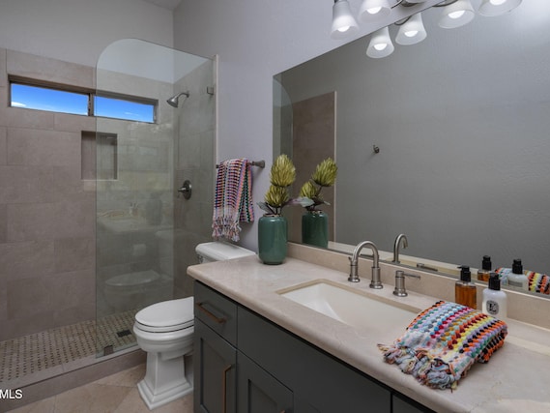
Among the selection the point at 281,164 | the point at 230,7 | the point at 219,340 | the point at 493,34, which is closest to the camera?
the point at 493,34

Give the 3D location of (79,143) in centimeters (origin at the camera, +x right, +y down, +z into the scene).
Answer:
(-159, -51, 236)

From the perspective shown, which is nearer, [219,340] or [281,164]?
[219,340]

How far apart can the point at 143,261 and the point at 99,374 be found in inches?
30.2

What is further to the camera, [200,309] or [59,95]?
[59,95]

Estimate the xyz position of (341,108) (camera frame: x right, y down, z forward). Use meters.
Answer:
(0.30, -0.45, 1.38)

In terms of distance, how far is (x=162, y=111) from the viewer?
2.22 meters

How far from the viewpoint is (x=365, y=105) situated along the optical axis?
129 cm

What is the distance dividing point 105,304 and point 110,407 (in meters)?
0.72

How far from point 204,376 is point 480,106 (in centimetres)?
147

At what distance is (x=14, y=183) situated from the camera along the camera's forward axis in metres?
2.13

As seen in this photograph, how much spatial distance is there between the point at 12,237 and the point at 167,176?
1229mm

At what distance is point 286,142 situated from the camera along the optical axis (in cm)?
163

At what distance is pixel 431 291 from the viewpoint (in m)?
1.06

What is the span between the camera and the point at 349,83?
1.35 metres

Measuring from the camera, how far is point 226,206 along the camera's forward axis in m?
1.87

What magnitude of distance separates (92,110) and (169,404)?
2301mm

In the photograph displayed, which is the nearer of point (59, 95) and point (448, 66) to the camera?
point (448, 66)

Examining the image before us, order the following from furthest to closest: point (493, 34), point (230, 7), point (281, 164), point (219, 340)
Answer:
1. point (230, 7)
2. point (281, 164)
3. point (219, 340)
4. point (493, 34)

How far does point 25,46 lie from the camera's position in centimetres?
214

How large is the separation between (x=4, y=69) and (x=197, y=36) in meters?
1.42

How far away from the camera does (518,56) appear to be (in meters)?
0.91

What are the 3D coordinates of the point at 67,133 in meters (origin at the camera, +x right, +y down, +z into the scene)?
(-1.66, -0.58, 2.31)
